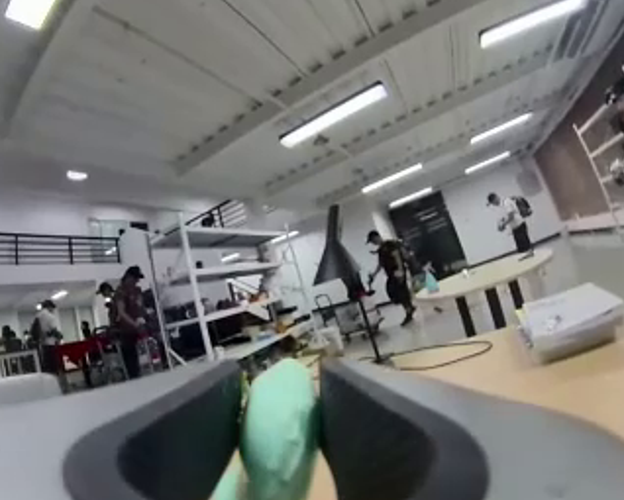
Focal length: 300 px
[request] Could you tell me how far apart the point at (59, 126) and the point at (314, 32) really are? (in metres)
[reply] 2.54 m
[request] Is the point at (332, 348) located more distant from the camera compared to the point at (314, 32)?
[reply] Yes
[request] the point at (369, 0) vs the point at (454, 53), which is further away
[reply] The point at (454, 53)
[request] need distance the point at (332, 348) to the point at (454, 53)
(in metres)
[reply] 3.91 m
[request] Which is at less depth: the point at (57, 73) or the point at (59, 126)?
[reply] The point at (57, 73)
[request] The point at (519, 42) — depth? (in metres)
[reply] 2.84 m
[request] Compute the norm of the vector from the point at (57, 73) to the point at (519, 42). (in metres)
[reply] 4.97 m
